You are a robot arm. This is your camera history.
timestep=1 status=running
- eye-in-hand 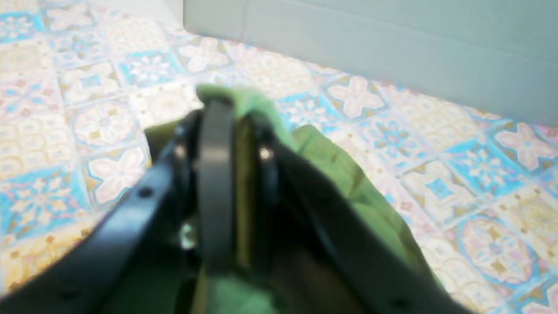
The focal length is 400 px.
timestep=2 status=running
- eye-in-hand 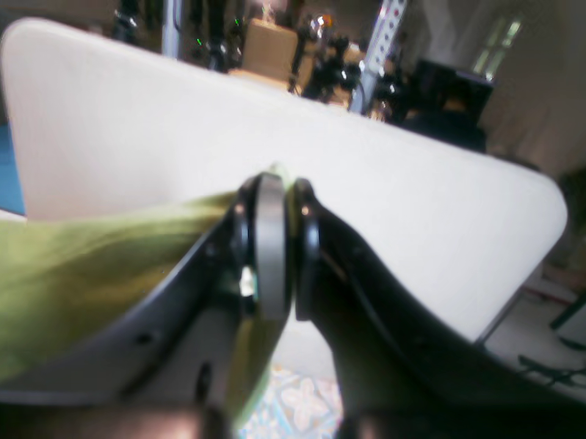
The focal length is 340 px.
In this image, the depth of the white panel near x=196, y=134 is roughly 401 millimetres.
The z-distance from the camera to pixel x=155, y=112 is 393 millimetres.
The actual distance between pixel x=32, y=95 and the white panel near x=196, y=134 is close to 214 millimetres.
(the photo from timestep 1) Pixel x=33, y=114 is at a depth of 442 millimetres.
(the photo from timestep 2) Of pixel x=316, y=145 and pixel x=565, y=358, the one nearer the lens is pixel x=316, y=145.
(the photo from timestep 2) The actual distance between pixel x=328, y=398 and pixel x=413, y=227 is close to 348 millimetres.
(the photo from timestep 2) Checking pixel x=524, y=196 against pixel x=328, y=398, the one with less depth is pixel x=524, y=196.
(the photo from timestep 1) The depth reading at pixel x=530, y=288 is 444 millimetres.
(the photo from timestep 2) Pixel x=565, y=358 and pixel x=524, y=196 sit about 754 millimetres from each other.
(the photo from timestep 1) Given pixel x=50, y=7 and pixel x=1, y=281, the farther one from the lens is pixel x=50, y=7.
